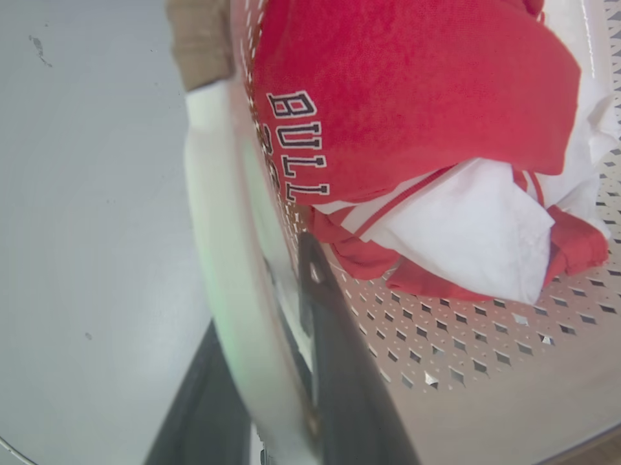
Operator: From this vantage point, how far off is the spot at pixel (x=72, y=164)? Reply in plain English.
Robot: It's 35.6 centimetres away.
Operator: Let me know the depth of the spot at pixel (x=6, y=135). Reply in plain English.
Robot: Its depth is about 33.7 centimetres.
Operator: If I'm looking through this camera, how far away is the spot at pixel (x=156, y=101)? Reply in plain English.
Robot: Estimated at 40.1 centimetres.
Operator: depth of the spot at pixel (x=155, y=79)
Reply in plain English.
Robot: About 40.2 centimetres.
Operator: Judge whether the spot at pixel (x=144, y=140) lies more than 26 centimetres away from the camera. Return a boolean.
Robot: true
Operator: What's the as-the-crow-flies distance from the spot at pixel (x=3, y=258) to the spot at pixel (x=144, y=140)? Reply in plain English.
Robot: About 23.1 centimetres apart.
